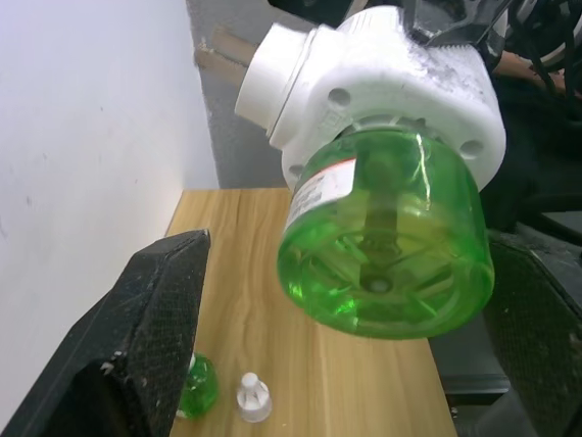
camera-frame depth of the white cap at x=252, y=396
Approx. 32.4 cm
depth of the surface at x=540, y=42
Approx. 27.3 cm
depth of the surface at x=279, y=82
Approx. 10.1 cm
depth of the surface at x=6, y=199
Approx. 26.4 cm
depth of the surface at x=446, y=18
Approx. 10.2 cm
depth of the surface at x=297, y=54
Approx. 10.2 cm
